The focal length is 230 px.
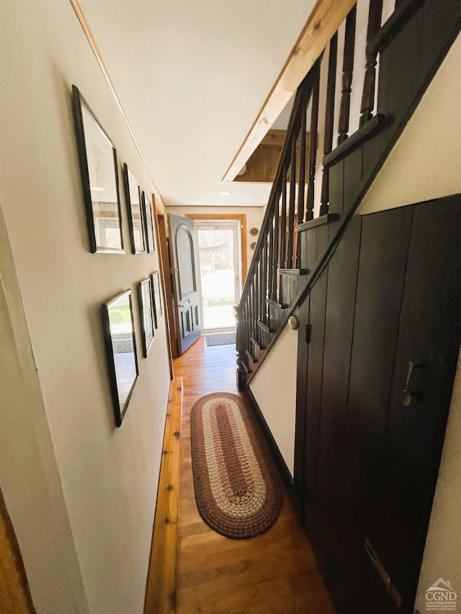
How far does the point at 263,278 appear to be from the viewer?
5.72ft

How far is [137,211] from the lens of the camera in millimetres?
1421

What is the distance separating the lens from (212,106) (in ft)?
4.09

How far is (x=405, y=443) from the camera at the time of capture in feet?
1.99

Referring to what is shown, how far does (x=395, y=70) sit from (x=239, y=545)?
82.5 inches

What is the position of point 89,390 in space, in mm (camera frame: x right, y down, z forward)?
(-393, 233, 639)

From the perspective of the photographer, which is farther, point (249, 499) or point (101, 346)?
point (249, 499)

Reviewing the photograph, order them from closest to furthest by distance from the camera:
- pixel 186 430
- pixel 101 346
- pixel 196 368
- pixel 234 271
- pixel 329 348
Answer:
pixel 101 346 < pixel 329 348 < pixel 186 430 < pixel 196 368 < pixel 234 271

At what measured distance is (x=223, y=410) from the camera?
231cm

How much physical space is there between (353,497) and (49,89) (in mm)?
1519

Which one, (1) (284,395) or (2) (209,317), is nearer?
(1) (284,395)

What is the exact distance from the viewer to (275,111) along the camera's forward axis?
4.25ft

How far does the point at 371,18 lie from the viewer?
682 millimetres

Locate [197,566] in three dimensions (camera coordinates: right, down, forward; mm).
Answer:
(-168, 1332, 1176)

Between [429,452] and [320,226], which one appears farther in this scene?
[320,226]

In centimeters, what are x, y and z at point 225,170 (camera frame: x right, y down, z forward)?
(-5, -131, 221)

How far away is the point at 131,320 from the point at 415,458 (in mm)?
1113

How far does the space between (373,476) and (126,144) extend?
187cm

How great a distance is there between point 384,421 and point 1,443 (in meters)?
0.87

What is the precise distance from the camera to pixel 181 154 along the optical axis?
1802mm

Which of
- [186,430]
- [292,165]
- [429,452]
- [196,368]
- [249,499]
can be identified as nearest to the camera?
[429,452]

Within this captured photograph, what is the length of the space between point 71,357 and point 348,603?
4.59 feet

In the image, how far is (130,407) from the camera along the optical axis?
1.03 metres
